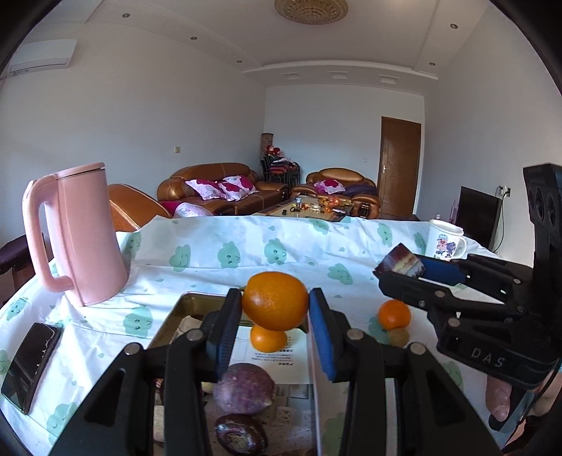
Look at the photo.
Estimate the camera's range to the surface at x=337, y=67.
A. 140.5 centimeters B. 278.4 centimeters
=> B.
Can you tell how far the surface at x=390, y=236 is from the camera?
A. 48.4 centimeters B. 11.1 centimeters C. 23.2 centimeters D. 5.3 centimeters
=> A.
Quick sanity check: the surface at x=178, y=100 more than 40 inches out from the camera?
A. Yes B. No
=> A.
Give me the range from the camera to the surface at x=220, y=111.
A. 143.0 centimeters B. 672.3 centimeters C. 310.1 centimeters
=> C.
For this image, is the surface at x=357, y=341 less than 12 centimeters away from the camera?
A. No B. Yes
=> B.
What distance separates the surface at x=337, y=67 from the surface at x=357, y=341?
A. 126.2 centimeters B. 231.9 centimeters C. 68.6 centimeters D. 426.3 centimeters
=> D.
